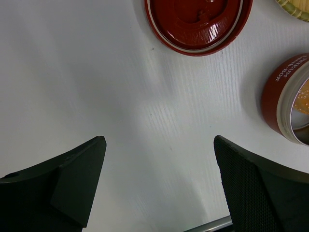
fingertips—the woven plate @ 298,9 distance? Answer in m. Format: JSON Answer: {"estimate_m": 0.217}
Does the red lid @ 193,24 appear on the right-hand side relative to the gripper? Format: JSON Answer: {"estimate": true}
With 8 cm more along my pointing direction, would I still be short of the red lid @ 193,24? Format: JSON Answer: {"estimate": true}
